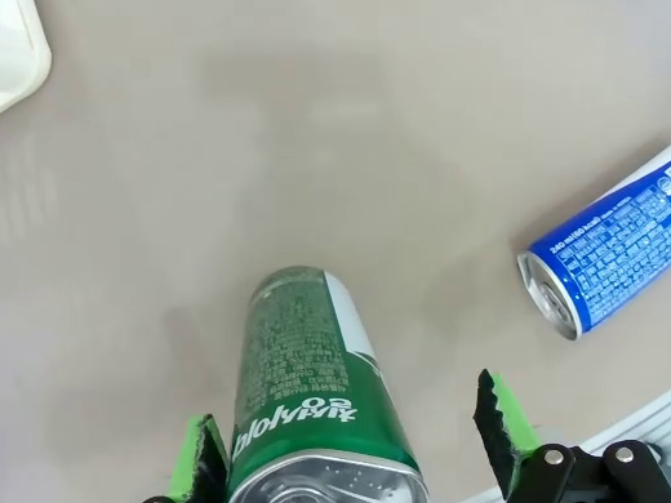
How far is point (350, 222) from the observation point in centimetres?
21.8

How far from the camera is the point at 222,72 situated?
192 millimetres

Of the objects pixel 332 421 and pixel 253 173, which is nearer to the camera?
pixel 332 421

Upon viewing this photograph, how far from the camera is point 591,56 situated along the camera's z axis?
0.208 m

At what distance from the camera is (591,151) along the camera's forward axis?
223 mm

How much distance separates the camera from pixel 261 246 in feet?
0.710

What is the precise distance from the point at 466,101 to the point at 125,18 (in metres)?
0.162

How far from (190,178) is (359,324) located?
0.100 m

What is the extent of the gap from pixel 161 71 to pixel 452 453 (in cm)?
26.7

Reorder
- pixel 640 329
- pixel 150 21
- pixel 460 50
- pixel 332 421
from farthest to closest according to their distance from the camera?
pixel 640 329, pixel 460 50, pixel 150 21, pixel 332 421

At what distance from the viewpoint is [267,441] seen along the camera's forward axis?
102mm

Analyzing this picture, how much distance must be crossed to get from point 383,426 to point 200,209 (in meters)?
0.137

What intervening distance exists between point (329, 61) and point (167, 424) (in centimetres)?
20.8

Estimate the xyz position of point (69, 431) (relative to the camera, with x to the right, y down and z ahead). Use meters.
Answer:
(-0.159, 0.106, 0.232)

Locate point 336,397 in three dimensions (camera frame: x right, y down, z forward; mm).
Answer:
(0, 38, 118)

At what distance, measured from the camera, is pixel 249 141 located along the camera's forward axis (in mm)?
202

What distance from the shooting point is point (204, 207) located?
0.682 feet

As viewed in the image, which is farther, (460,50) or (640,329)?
(640,329)

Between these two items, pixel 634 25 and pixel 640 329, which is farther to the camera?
pixel 640 329

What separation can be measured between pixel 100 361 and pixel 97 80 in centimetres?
14.4

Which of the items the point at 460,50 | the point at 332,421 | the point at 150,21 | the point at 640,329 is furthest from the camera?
the point at 640,329

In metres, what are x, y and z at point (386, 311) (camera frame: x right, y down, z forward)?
(0.026, 0.030, 0.233)

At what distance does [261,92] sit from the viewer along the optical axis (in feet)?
0.646
